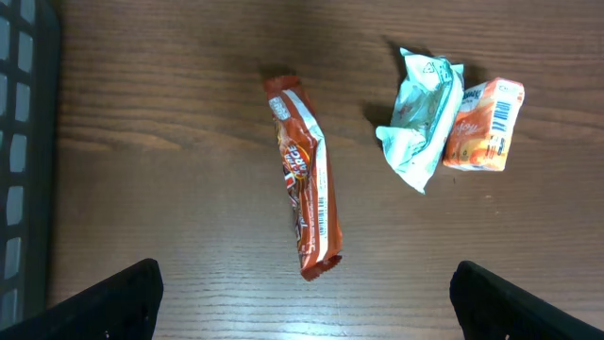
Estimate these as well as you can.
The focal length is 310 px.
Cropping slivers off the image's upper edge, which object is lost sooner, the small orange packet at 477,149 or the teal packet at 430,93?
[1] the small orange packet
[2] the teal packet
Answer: 2
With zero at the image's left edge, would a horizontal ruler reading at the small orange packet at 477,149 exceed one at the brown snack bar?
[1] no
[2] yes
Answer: 2
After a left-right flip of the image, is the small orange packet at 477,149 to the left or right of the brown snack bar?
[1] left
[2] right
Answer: 1
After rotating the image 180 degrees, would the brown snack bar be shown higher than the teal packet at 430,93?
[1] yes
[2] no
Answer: 1
